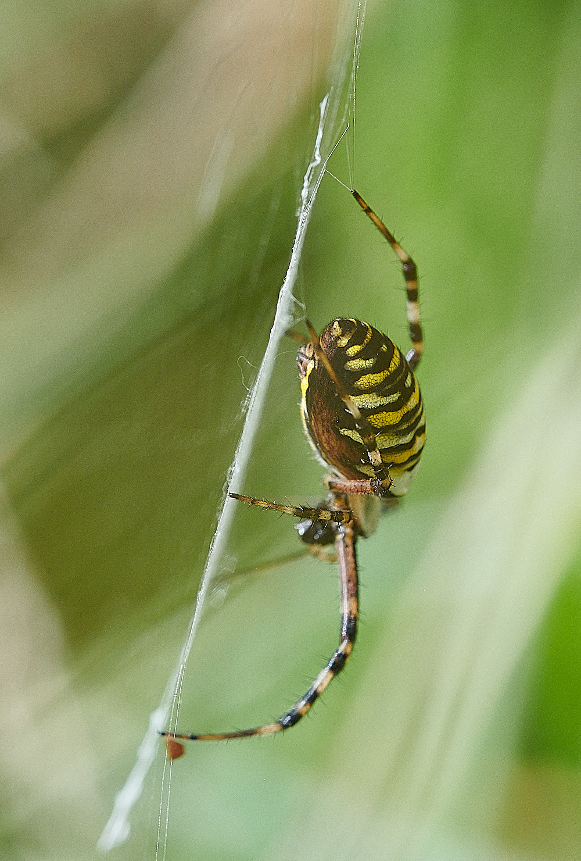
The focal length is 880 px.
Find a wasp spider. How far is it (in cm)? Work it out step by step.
Pixel: (355, 457)
Edges: (286, 728), (393, 238)
Span in the image = √((393 - 286)² + (728 - 238)²) = 502 px
Real span ≈ 2.7 cm
Distance from the camera = focal length · real span / span in the image = 880 · 2.7 / 502 = 4.7 cm
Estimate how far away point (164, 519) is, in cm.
4.9
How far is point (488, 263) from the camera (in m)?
0.070
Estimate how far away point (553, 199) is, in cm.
6.9
